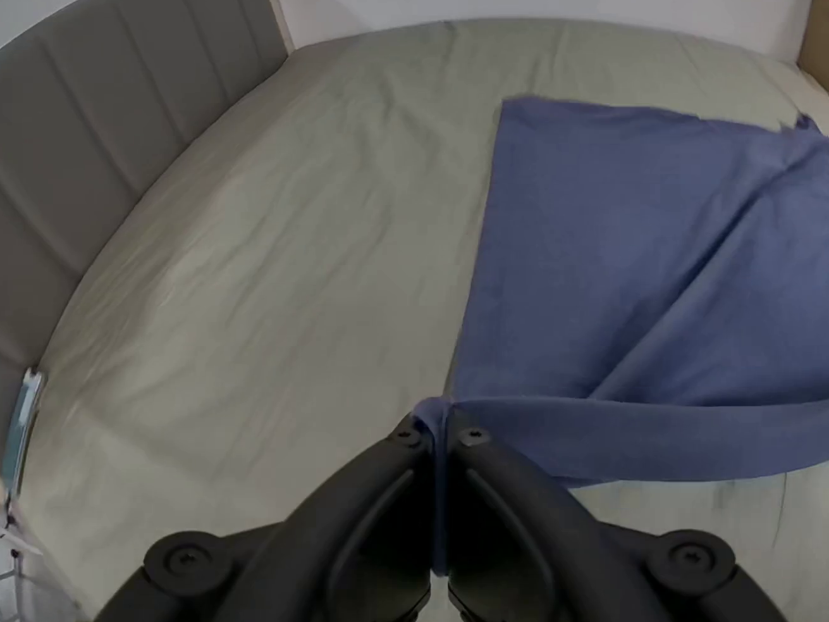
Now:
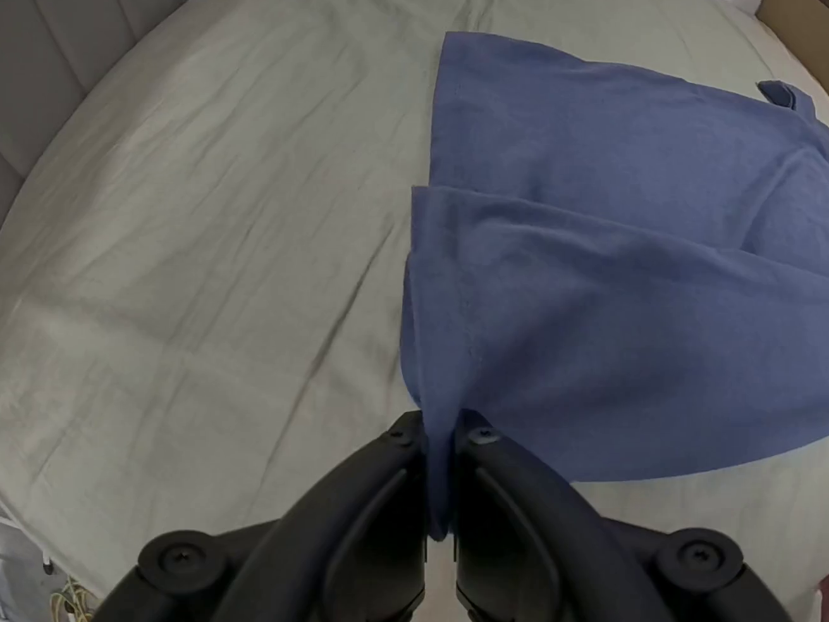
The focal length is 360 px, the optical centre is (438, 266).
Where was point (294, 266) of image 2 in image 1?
[317, 440]
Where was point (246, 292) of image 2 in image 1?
[274, 457]
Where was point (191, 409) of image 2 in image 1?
hidden
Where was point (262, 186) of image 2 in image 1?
[290, 349]
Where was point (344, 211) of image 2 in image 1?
[364, 388]
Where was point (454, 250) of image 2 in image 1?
hidden
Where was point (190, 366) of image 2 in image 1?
[225, 512]
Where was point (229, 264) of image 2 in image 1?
[259, 426]
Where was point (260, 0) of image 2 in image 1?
[300, 114]
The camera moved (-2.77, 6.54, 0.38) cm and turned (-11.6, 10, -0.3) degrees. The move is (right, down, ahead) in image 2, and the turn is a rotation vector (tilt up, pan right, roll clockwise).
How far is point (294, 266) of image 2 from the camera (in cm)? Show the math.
In image 1: (317, 440)
Lens distortion: too large to triangulate
Depth by eye ≈ 19.3 cm
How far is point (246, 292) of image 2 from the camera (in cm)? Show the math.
In image 1: (274, 457)
Lens distortion: too large to triangulate
Depth by eye ≈ 18.5 cm
